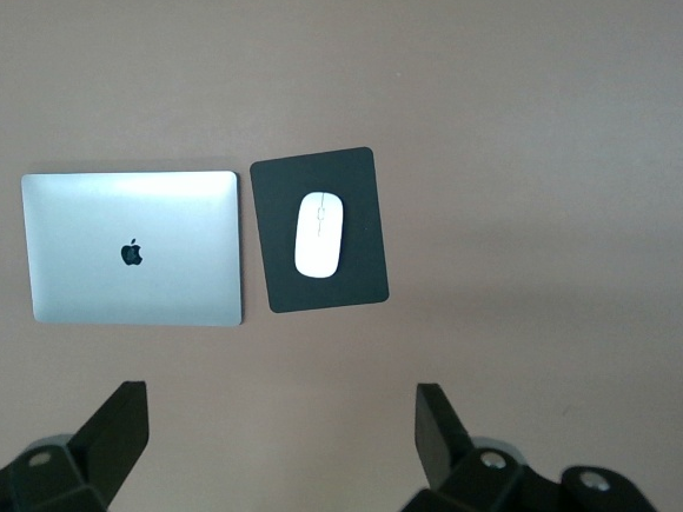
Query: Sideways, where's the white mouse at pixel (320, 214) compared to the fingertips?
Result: 24 millimeters right
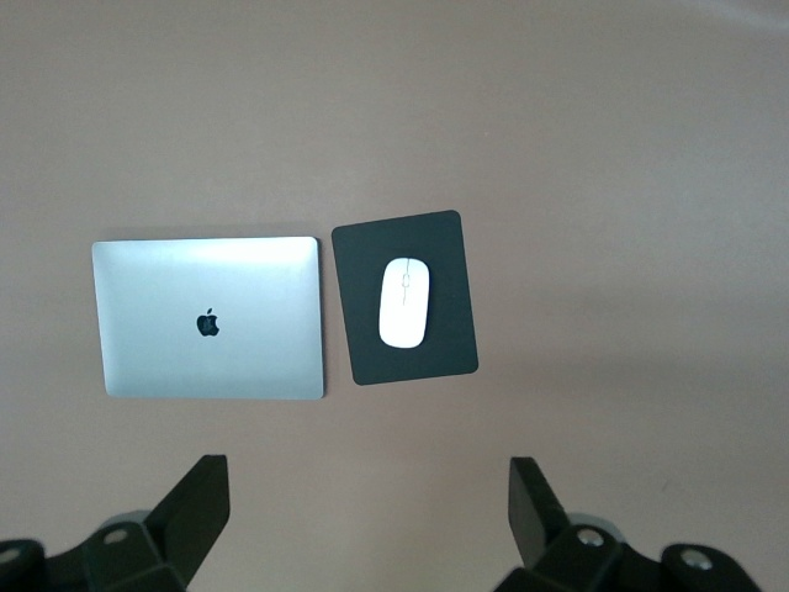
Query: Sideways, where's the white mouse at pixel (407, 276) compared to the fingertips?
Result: 21 millimeters right
